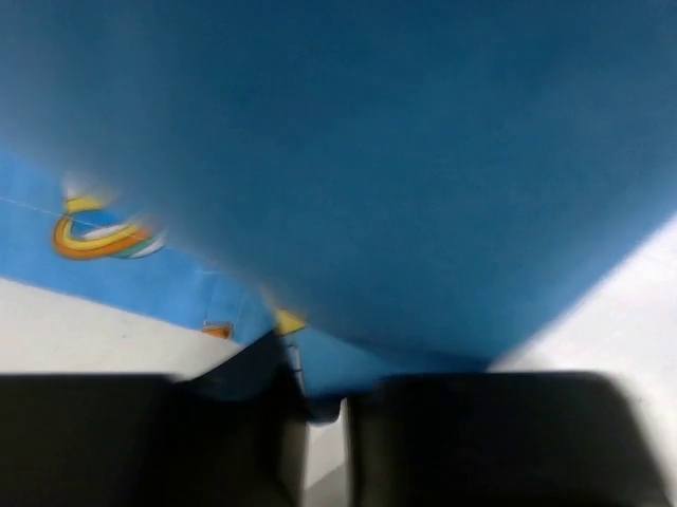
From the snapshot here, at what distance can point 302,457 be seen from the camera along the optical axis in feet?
0.312

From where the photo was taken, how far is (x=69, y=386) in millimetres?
34

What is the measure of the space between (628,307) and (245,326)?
0.549 feet

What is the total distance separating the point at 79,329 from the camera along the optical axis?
149 mm

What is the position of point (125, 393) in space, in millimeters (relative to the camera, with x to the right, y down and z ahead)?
(-17, 11, 33)

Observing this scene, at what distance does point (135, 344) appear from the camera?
0.506ft

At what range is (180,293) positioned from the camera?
154 millimetres

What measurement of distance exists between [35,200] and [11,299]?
0.035 m

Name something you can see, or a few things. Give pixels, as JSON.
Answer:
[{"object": "blurred cloth", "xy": [423, 158]}]

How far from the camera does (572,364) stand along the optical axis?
7.34 inches

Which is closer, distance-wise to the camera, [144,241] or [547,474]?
[547,474]

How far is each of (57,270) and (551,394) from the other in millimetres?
164

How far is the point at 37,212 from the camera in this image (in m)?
0.142

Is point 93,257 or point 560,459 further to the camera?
point 93,257

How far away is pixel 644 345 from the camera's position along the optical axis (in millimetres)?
190

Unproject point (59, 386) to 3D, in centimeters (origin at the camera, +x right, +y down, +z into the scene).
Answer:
(-2.3, 1.0, 3.4)

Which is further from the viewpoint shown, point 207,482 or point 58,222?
point 58,222

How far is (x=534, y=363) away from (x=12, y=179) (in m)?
0.216
